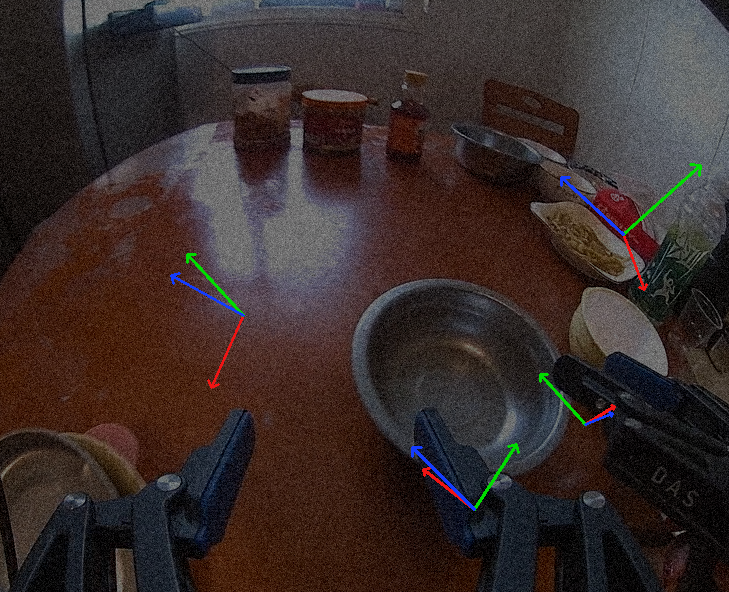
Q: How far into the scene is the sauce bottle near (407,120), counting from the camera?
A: 0.468 m
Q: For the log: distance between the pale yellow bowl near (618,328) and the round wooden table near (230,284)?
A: 0.372 m
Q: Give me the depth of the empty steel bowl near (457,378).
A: 0.239 m
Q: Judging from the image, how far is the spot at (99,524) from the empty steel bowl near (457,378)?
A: 0.232 m
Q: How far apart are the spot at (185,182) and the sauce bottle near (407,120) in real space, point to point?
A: 0.335 m
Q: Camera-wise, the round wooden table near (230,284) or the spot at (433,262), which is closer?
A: The round wooden table near (230,284)
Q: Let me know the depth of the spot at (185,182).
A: 0.409 m
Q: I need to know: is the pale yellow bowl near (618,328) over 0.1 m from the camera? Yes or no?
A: Yes
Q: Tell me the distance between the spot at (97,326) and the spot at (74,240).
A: 0.179 m
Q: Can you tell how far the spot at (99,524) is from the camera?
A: 0.050 m
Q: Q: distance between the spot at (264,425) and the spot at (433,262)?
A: 0.225 m
